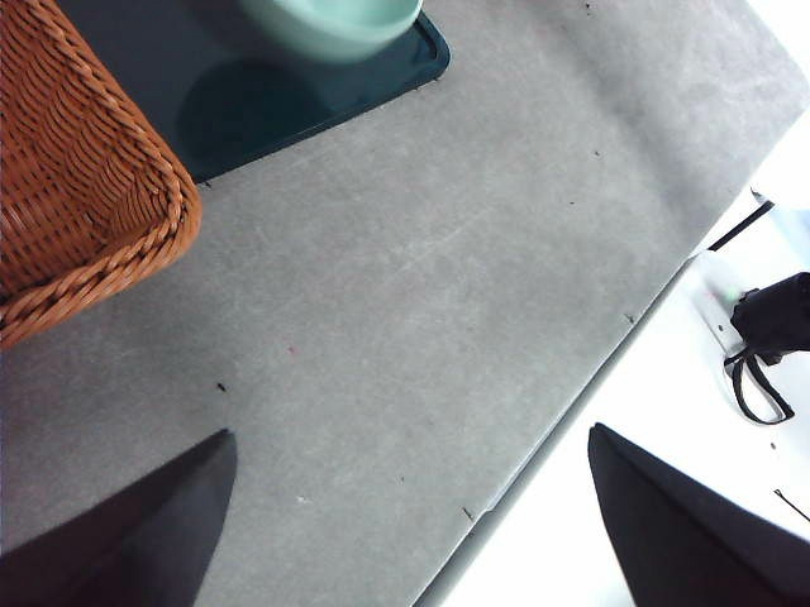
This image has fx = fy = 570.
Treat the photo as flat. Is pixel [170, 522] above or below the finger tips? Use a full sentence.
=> In the photo, pixel [170, 522] is below the finger tips.
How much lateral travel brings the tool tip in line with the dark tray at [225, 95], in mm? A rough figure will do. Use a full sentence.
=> The left-right offset of the dark tray at [225, 95] with respect to the end effector is 120 millimeters to the left.
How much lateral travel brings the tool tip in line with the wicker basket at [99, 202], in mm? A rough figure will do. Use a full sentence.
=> The left-right offset of the wicker basket at [99, 202] with respect to the end effector is 158 millimeters to the left.
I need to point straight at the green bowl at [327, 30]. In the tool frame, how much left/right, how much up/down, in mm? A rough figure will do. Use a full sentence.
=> The in-plane displacement from the gripper axis to the green bowl at [327, 30] amounts to 49 millimeters to the left and 101 millimeters up.
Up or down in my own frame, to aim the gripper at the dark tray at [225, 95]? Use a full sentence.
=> To aim directly at the dark tray at [225, 95], the end effector must shift, in its own frame, up.
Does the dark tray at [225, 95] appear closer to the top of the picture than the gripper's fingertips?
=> Yep.
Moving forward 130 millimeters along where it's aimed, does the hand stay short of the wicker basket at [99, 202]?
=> Yep
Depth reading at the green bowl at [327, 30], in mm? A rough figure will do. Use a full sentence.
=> The green bowl at [327, 30] sits 315 millimeters from the camera.
